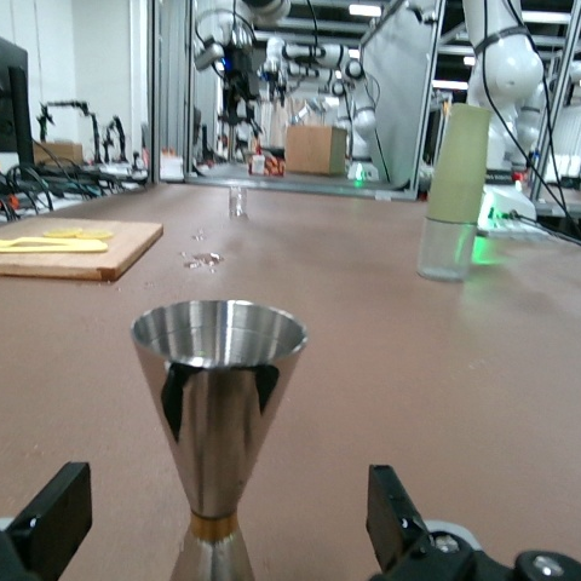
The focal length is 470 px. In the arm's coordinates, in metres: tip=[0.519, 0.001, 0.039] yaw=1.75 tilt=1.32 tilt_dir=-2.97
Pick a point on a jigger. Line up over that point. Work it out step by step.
Jigger: at (199, 372)
Going straight down, the gripper lands at: (230, 514)
Offset right in the picture ≈ -0.009 m
Offset up in the picture ≈ -0.016 m, ignoring height (the point only appears above the landing spot because of the viewpoint)
Picture right, in the arm's axes = (cos(yaw), sin(yaw)) = (cos(1.75), sin(1.75)) = (-0.178, 0.984)
Picture up, in the arm's axes = (-sin(yaw), cos(yaw)) = (-0.984, -0.178)
Move = offset right * picture right + offset up * picture up = -0.009 * (-0.178, 0.984) + (-0.016) * (-0.984, -0.178) = (0.017, -0.006) m
Goal = tip + move = (0.519, 0.001) + (0.017, -0.006) = (0.536, -0.005) m
Length of the move = sqrt(0.017^2 + (-0.006)^2) = 0.018 m
Already lined up (within 0.02 m)? 0.018 < 0.02, so yes
